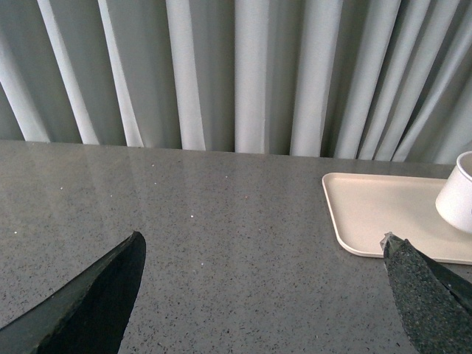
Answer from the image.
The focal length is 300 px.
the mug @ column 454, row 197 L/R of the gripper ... Right.
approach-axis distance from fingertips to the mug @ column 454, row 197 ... 26.2 cm.
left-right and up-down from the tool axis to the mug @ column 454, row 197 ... Right by 29.7 cm; down by 15.3 cm.
